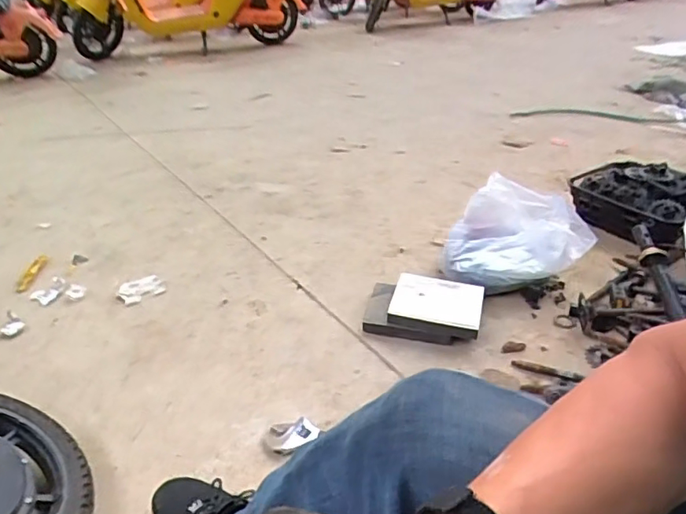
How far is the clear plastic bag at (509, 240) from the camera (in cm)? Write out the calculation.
Edges: (469, 198), (592, 247)
Real size ≈ 31.3 cm
Apparent size = √((592 - 469)² + (247 - 198)²) = 132 px
Focal length ≈ 530 px
Depth = focal length · real size / apparent size = 530 · 31.3 / 132 = 125.7 cm
